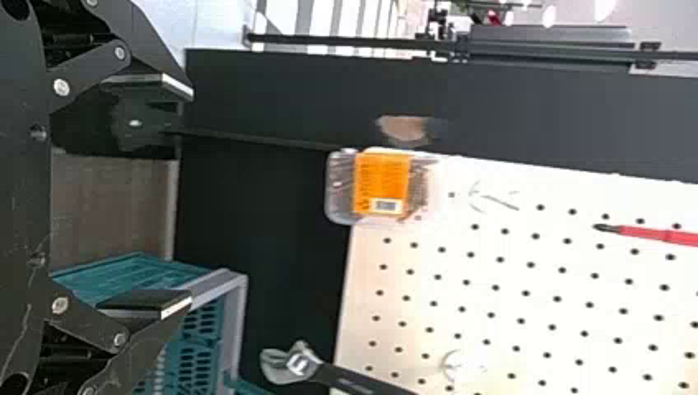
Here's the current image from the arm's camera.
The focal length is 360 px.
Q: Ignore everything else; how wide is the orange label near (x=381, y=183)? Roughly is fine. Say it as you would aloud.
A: Four centimetres.
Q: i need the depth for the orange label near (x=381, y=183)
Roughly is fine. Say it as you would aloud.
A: Twenty-nine centimetres.
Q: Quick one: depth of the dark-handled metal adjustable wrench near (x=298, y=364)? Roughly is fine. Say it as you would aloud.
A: Thirty-one centimetres.
